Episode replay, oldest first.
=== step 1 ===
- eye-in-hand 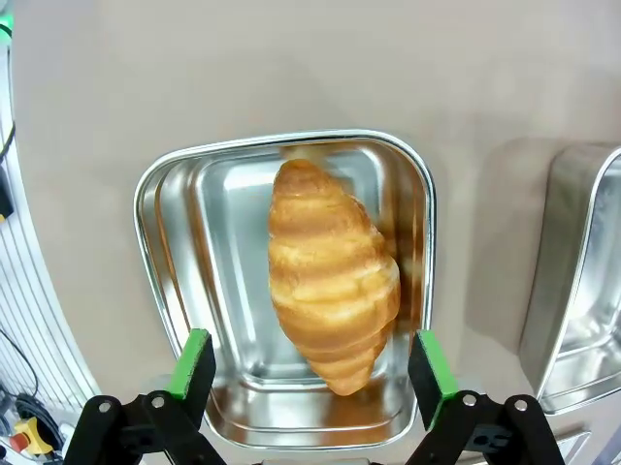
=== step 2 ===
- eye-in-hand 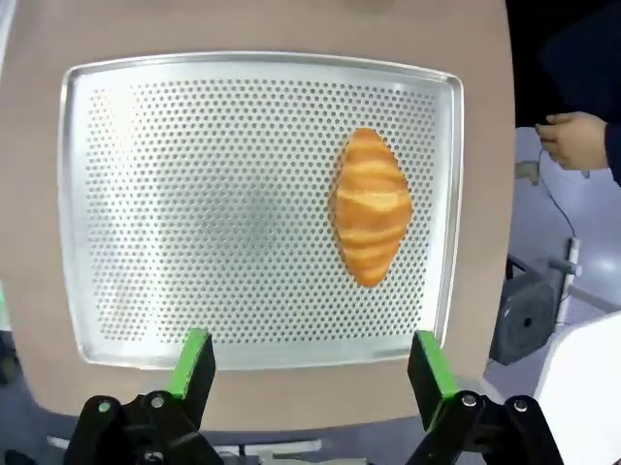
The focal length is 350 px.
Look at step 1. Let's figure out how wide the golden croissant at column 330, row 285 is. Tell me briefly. 2.6 inches wide.
